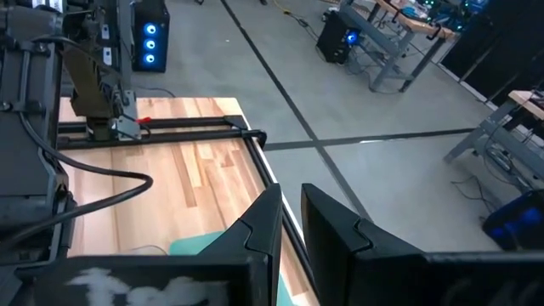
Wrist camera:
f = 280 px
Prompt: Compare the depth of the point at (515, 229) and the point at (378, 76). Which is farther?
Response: The point at (378, 76)

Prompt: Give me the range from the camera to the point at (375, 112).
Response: 3.07 m

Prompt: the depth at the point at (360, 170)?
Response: 2.29 m

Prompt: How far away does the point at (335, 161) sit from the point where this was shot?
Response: 2.27 m

